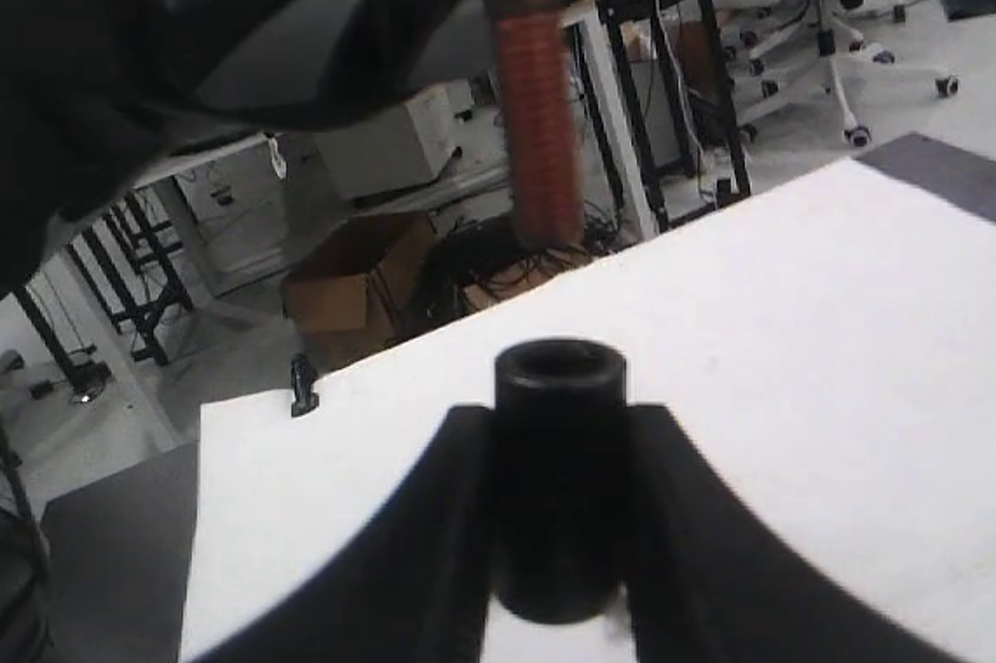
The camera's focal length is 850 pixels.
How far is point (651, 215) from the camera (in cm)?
211.4
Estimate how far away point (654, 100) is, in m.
2.481
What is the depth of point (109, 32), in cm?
14.5
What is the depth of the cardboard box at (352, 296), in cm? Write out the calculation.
Physical span ≈ 44.3 cm
Endpoints: (306, 339), (431, 225)
Span in pixels = √((431 − 306)² + (339 − 225)²) = 169 px
Depth = focal length × physical span ÷ span in pixels = 850 × 44.3 ÷ 169 = 222.8 cm
